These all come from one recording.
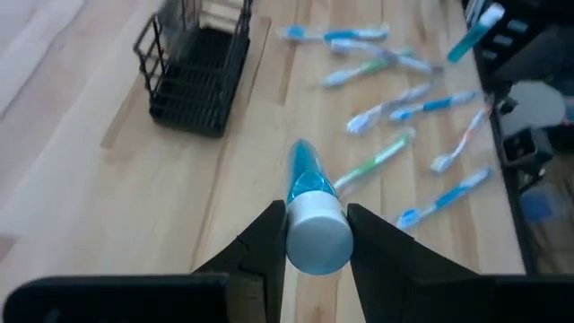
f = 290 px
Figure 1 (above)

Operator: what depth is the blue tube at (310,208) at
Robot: 9.1 centimetres
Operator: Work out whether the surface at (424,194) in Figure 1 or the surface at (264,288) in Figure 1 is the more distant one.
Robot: The surface at (424,194) in Figure 1
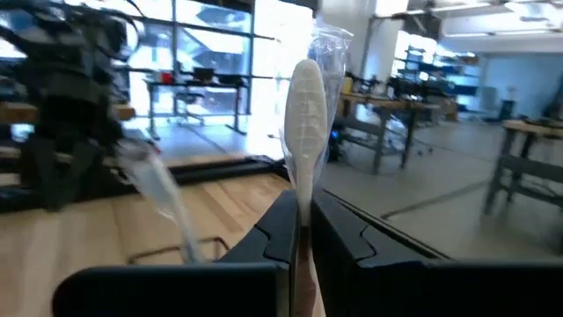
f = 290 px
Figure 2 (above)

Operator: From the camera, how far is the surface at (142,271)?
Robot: 3.5 centimetres
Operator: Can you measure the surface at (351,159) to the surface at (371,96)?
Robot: 78.6 centimetres
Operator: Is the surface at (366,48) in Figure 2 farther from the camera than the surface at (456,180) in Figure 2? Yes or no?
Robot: Yes
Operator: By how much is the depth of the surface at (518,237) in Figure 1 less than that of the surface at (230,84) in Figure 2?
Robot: 402.3 centimetres
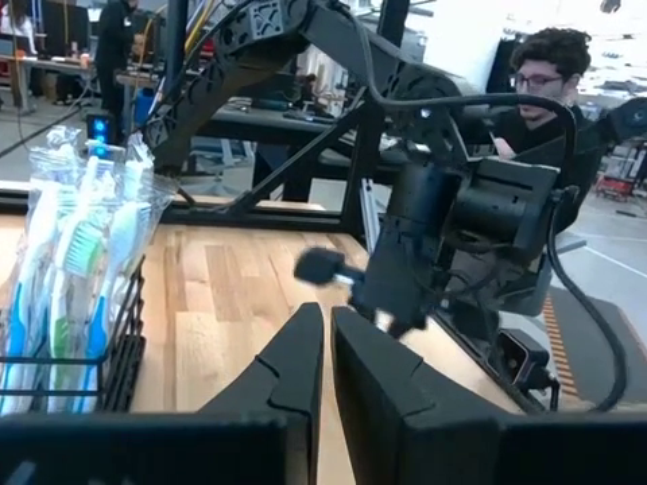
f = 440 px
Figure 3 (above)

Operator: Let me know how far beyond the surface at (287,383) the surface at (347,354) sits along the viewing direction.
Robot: 2.1 centimetres
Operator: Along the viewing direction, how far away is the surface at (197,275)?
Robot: 44.6 centimetres
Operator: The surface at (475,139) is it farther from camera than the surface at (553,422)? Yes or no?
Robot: Yes
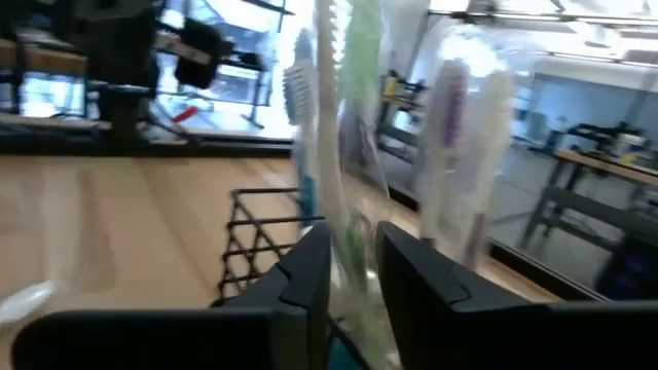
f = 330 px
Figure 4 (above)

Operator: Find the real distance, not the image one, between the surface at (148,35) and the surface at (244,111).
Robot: 416.5 centimetres
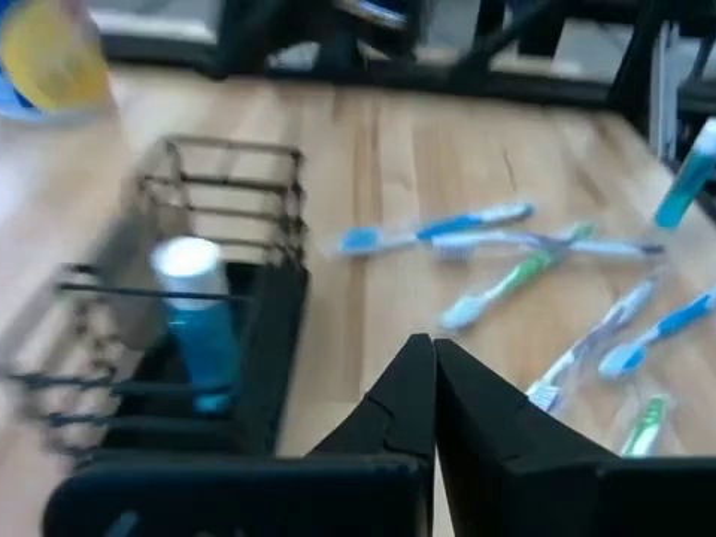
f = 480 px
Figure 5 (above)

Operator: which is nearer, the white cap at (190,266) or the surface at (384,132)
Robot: The white cap at (190,266)
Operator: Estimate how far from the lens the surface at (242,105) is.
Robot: 52.0 centimetres
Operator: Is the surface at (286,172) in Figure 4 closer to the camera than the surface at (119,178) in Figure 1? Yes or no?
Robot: No
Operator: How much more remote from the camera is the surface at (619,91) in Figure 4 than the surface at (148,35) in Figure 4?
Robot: 342.8 centimetres
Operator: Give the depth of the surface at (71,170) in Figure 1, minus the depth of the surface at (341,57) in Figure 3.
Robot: -12.8 centimetres
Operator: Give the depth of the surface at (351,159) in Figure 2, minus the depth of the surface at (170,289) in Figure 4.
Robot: 322.1 centimetres
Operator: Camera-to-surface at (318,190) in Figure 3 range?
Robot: 78.9 centimetres
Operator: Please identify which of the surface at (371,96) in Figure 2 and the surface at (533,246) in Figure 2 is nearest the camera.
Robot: The surface at (533,246) in Figure 2
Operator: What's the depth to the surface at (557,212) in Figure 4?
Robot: 265.6 centimetres
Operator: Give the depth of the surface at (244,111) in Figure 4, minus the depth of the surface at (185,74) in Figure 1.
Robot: 397.6 centimetres
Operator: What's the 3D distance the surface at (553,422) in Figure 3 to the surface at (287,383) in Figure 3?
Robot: 3.9 centimetres
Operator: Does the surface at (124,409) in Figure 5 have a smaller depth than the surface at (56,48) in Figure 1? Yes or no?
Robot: Yes
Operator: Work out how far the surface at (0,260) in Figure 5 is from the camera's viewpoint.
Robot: 31.8 centimetres
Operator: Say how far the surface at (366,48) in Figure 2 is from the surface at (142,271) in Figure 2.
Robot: 470.1 centimetres
